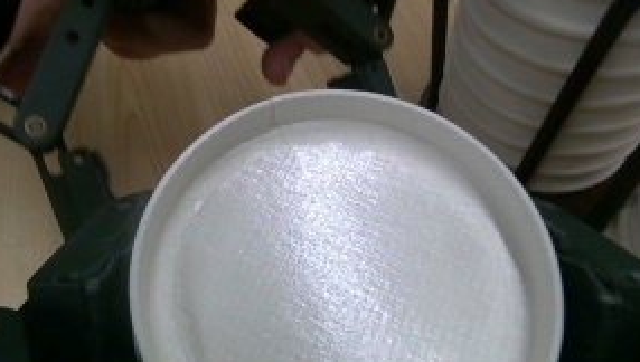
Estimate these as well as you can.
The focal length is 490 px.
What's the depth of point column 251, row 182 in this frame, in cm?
8.6 cm
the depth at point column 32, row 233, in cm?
24.3 cm
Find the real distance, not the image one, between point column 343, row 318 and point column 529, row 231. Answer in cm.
3.4 cm
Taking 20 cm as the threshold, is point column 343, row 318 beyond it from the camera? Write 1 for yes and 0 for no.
0
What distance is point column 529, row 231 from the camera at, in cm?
8.2 cm
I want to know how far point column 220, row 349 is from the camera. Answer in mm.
73 mm
